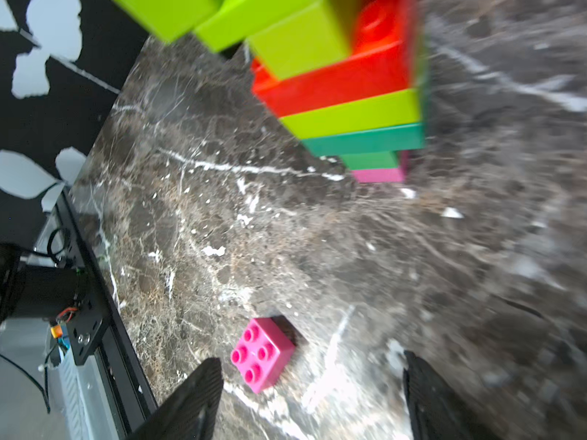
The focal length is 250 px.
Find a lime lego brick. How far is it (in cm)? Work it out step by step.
Position in the image: (307, 41)
Edges: (264, 65), (356, 16)
Size in the image = sqrt((356 - 264)^2 + (65 - 16)^2) = 104 px
Physical size ≈ 3.5 cm
Depth = focal length * physical size / size in the image = 250 * 3.5 / 104 = 8.4 cm
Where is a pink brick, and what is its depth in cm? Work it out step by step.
Position in the image: (261, 355)
Edges: (238, 341), (283, 368)
Size in the image = sqrt((283 - 238)^2 + (368 - 341)^2) = 52 px
Physical size ≈ 3.6 cm
Depth = focal length * physical size / size in the image = 250 * 3.6 / 52 = 17.3 cm
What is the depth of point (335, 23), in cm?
7.3
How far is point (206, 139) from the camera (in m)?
0.29
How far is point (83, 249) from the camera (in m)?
0.39
